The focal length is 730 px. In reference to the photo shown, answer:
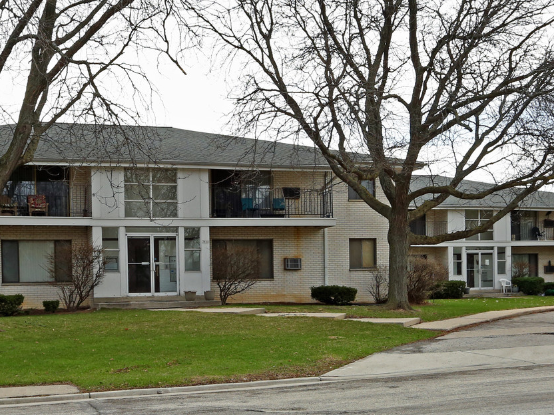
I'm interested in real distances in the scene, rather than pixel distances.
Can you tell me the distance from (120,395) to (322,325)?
7813 millimetres

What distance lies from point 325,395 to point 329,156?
9.87 metres

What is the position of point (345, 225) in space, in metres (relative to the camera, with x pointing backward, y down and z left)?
(-27.47, 0.68, -2.52)

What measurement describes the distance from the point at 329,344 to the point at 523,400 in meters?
5.42

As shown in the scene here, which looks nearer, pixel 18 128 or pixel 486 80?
pixel 18 128

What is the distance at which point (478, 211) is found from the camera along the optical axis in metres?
38.0

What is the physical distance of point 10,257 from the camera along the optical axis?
76.2ft

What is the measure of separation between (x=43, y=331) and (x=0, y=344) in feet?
6.68

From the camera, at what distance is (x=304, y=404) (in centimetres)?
859

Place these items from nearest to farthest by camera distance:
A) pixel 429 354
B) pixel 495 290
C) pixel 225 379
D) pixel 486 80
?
pixel 225 379
pixel 429 354
pixel 486 80
pixel 495 290

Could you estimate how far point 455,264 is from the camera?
124ft

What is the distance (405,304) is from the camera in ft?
65.6

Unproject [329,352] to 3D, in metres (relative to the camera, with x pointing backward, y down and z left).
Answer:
(-12.72, 2.49, -0.89)

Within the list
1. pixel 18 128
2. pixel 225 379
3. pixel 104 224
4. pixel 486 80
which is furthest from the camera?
pixel 104 224

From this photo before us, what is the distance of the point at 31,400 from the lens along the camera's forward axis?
8.92 metres

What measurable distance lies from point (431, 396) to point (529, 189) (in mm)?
10989

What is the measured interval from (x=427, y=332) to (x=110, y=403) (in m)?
8.78

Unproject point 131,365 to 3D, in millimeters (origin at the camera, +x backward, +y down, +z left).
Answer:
(-11305, 2456, 2259)

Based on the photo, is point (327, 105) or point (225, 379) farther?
point (327, 105)

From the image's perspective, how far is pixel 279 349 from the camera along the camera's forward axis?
12944mm

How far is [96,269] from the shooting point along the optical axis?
22424 millimetres

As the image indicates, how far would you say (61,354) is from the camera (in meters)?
12.3

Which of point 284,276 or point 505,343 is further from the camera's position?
point 284,276
